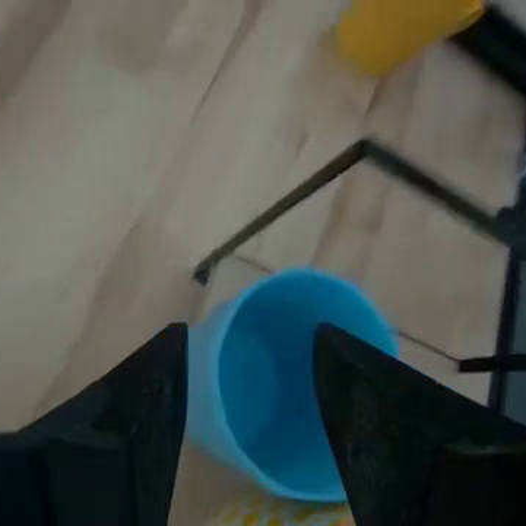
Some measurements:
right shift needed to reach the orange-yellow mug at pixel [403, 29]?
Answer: Yes
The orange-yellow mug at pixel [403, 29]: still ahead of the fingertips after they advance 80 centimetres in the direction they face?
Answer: No
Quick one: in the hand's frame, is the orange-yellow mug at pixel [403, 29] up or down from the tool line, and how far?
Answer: Up 10.9 centimetres
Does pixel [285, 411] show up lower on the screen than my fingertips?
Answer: Yes
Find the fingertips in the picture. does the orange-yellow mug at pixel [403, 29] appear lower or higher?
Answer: Higher
